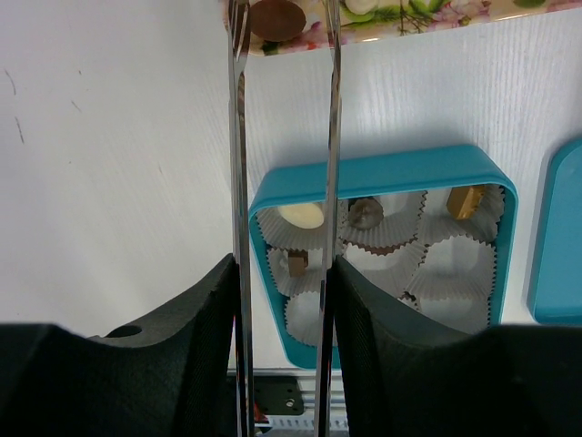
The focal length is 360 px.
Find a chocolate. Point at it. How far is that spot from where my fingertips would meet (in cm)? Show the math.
Where the fingertips would meet: at (283, 264), depth ≈ 14.9 cm
Chocolate: at (366, 211), depth ≈ 28.5 cm
Ahead = object depth − fingertip depth = 28.5 − 14.9 = 13.6 cm
Right of the fingertips ≈ 6.3 cm
Down from the fingertips ≈ -2.5 cm
Distance = √(ahead² + right² + down²) = √(13.6² + 6.3² + (-2.5)²) = 15.2 cm
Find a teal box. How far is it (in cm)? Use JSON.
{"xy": [457, 166], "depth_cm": 23.9}
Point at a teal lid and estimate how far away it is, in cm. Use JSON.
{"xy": [555, 300], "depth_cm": 33.2}
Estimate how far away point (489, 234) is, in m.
0.275
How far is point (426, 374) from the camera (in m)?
0.049
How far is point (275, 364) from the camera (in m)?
0.436
